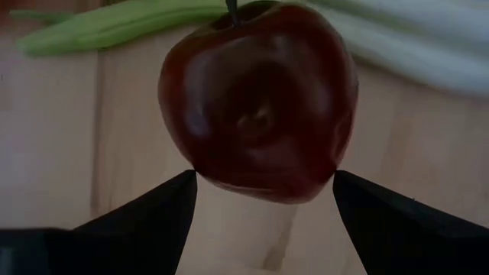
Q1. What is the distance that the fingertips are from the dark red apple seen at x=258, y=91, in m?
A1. 0.045 m

